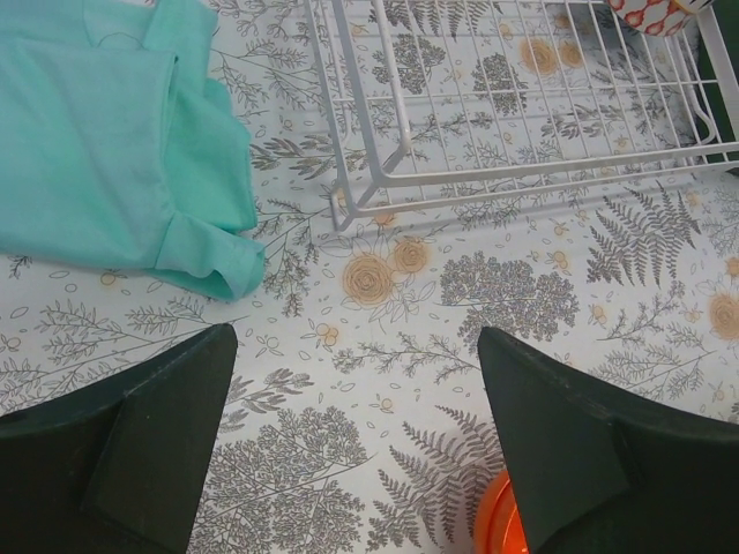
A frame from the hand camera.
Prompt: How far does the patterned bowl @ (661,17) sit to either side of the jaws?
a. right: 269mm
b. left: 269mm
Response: a. right: 269mm

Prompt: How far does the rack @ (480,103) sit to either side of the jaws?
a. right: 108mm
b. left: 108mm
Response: a. right: 108mm

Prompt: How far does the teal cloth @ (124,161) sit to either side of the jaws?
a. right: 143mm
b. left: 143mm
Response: b. left: 143mm

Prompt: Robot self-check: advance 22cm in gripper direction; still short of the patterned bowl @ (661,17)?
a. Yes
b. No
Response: a. Yes

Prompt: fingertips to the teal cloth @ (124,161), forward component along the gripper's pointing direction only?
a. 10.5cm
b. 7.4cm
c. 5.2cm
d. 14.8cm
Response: d. 14.8cm

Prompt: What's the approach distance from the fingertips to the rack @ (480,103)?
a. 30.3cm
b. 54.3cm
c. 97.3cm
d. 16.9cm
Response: a. 30.3cm

